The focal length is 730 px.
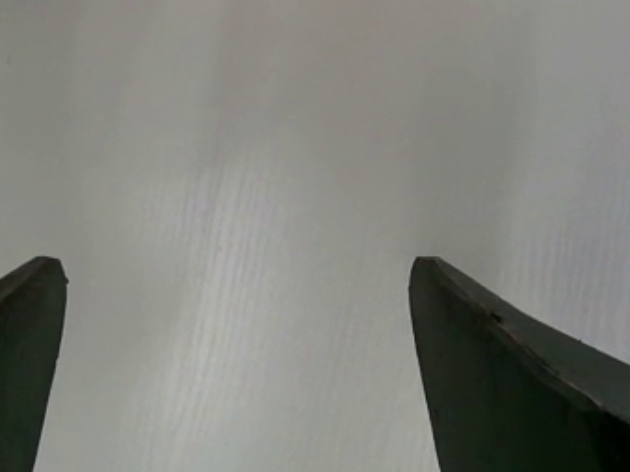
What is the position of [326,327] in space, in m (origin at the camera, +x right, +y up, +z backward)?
(0.004, -0.039, -0.323)

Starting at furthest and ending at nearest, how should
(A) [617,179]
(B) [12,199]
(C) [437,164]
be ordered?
(B) [12,199] → (C) [437,164] → (A) [617,179]

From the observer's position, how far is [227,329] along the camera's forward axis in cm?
34.0

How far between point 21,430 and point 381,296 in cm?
20.9

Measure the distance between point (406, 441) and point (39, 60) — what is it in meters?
0.269

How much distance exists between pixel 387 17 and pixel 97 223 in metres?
0.177

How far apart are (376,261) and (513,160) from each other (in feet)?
0.228

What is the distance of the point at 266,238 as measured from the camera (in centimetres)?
33.3

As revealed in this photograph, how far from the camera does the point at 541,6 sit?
0.289 metres

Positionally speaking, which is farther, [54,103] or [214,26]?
[54,103]

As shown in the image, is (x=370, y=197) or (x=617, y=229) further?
(x=370, y=197)

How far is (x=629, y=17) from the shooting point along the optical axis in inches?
10.97

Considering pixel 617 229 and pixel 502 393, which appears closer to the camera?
pixel 502 393

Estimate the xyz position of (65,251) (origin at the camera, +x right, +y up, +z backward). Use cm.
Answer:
(-13.0, -0.8, -37.4)

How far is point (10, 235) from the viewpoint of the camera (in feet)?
1.272

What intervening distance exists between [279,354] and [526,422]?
9.54 inches

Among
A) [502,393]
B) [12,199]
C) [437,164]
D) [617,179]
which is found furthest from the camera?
[12,199]

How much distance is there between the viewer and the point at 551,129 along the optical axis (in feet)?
0.949

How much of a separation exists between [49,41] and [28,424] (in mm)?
303

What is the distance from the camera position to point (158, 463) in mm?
354

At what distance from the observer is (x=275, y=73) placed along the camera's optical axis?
0.331m

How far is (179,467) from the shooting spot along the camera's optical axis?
13.78 inches

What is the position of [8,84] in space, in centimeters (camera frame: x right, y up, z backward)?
(-17.1, 8.4, -38.9)
